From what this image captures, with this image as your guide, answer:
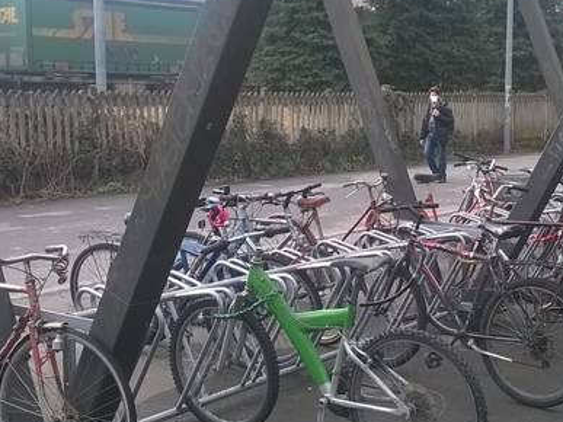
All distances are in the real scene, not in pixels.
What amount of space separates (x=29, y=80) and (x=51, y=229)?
1880 cm

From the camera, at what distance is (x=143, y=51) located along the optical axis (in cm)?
3068

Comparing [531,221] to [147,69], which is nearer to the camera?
[531,221]

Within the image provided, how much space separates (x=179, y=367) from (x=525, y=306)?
1794mm

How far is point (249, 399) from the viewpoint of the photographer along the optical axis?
4366 millimetres

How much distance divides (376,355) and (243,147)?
13.0 metres

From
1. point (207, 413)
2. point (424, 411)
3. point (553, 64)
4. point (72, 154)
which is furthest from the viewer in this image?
point (72, 154)

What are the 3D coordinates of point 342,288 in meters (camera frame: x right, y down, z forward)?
(0.31, 0.39, 4.44)

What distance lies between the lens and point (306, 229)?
6.03 m

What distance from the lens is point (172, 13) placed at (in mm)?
31535

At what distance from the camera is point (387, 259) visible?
424cm

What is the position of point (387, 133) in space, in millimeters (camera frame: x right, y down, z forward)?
(803, -589, 6714)

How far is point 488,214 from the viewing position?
663 centimetres

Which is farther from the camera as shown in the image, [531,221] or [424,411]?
[531,221]

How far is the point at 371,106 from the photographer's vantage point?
670 centimetres

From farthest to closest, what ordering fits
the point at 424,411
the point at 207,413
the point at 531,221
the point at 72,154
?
the point at 72,154
the point at 531,221
the point at 207,413
the point at 424,411

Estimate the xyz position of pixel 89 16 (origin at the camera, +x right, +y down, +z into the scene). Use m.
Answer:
(-6.27, -6.35, 29.57)

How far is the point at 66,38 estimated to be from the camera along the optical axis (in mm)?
28774

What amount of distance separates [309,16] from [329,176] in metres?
7.72

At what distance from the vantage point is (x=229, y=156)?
1630cm

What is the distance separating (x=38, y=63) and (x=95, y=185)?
50.1 feet

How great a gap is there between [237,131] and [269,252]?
11.5 metres

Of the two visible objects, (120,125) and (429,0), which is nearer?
(120,125)
